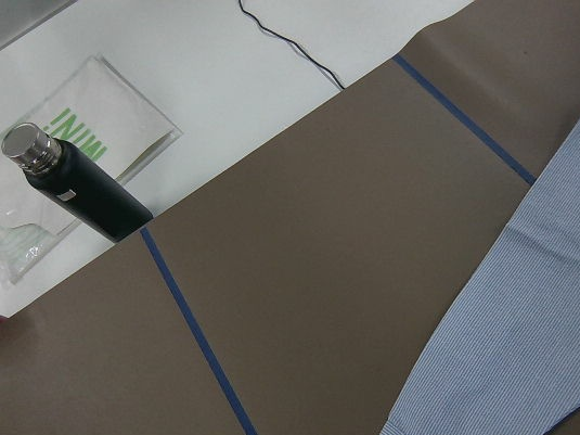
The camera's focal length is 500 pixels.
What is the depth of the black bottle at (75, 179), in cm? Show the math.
Real size ≈ 6.6 cm
Endpoints: (56, 202), (92, 161)
Size in pixels = sqrt((92 - 56)^2 + (202 - 161)^2) = 55 px
Depth = focal length * real size / size in pixels = 500 * 6.6 / 55 = 60.0 cm
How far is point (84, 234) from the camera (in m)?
0.770
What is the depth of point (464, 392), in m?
0.484
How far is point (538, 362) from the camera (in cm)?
48.4
